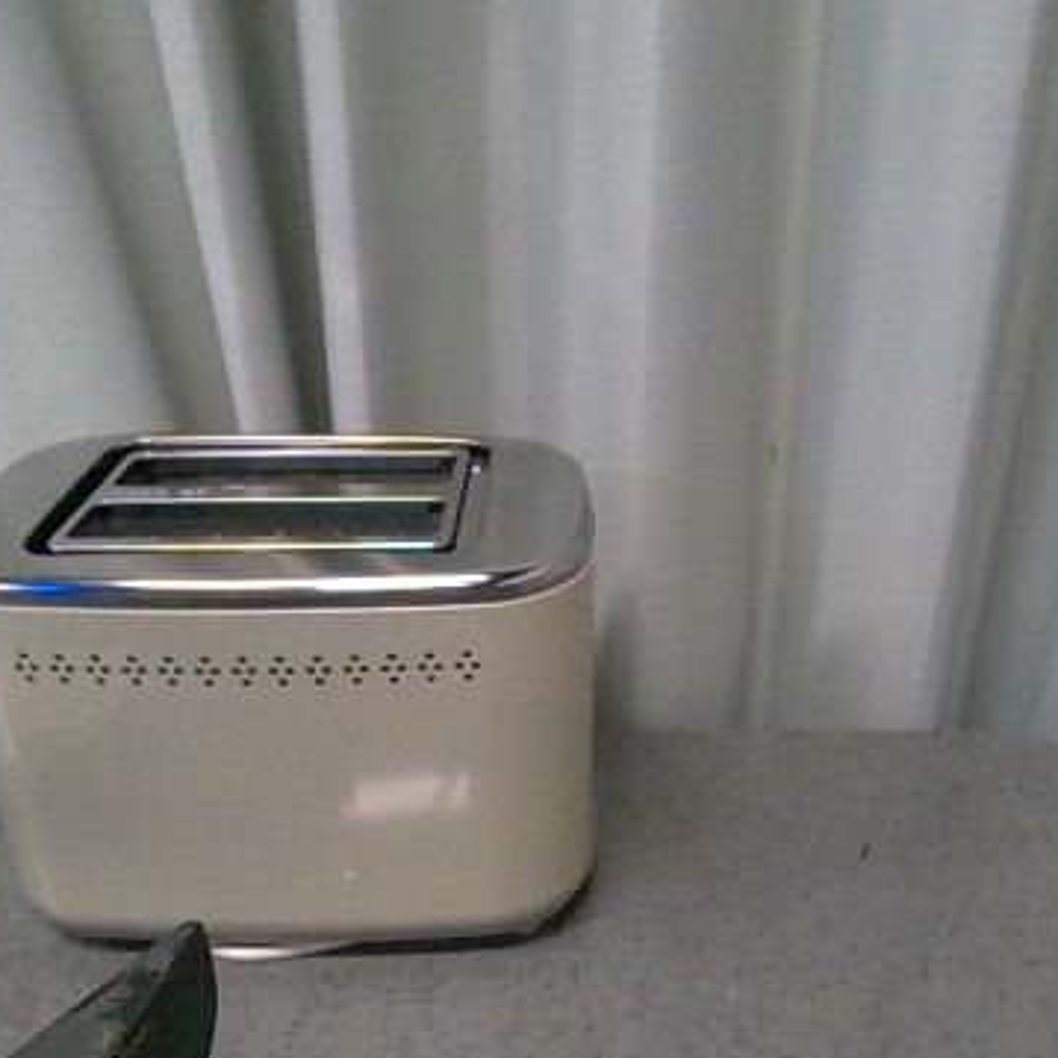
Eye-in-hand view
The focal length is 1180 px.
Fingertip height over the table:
28.1 centimetres
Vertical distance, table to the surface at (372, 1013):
0.0 centimetres
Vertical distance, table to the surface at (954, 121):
31.4 centimetres
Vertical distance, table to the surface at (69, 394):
19.5 centimetres
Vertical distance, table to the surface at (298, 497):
18.5 centimetres
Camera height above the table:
35.0 centimetres
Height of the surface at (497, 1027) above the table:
0.0 centimetres
